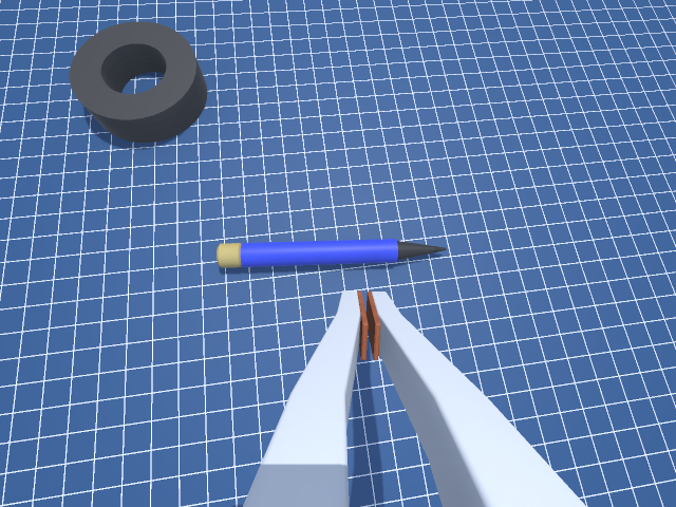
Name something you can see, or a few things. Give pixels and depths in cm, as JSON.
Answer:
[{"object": "marker", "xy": [319, 252], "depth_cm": 16.3}]

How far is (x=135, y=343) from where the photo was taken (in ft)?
0.519

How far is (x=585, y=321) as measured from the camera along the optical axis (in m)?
0.173

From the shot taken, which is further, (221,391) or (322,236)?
(322,236)

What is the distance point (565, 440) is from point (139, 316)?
202 millimetres

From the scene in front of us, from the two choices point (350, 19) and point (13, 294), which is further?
point (350, 19)

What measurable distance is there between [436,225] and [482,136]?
0.064 m

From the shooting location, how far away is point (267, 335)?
0.533 feet

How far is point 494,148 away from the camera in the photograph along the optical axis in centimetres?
19.9

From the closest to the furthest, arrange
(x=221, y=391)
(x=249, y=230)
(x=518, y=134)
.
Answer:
(x=221, y=391) < (x=249, y=230) < (x=518, y=134)

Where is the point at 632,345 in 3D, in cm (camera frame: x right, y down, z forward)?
(14.4, 4.5, 17.1)

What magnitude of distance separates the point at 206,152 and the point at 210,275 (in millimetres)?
68

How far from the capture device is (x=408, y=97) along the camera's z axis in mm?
206

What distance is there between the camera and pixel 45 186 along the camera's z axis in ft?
0.581

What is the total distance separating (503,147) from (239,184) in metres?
0.150

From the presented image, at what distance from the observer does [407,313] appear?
0.555 feet

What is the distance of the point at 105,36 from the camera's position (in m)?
0.182

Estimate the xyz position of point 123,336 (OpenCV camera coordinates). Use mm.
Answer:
(-98, 38, 159)
